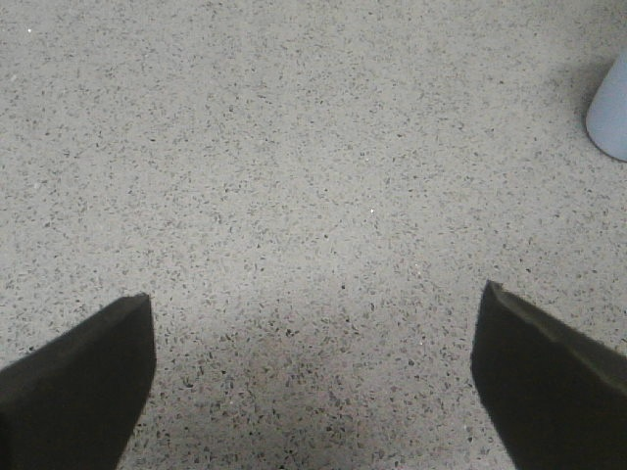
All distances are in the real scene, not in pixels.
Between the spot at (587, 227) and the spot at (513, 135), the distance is 7.8 cm.
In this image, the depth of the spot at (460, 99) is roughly 35.0 cm.
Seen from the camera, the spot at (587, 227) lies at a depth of 30.9 cm.
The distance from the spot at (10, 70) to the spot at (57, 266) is 15.3 cm.
